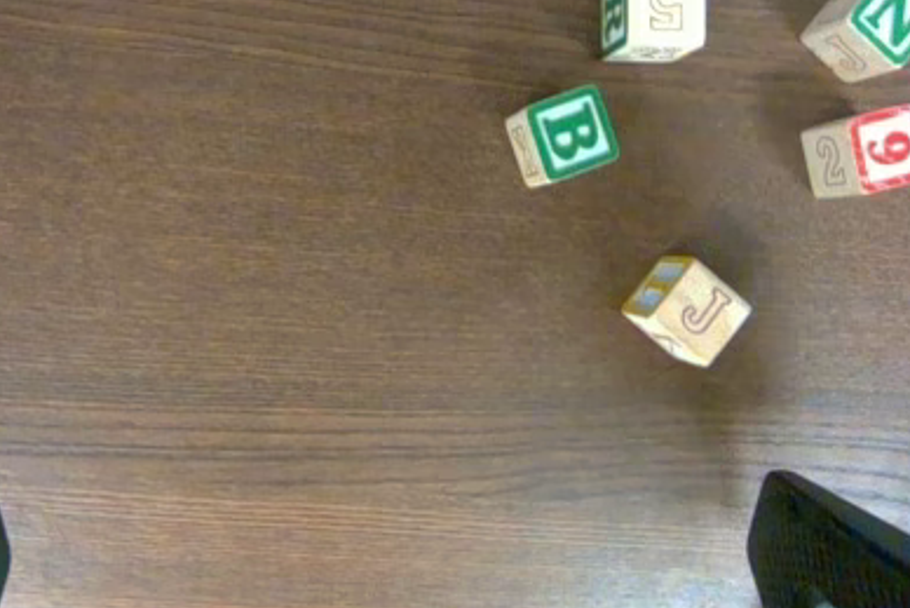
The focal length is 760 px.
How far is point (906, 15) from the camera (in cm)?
29.4
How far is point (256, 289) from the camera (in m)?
0.309
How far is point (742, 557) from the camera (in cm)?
32.5
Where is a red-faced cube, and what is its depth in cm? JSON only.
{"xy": [864, 151], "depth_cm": 29.4}
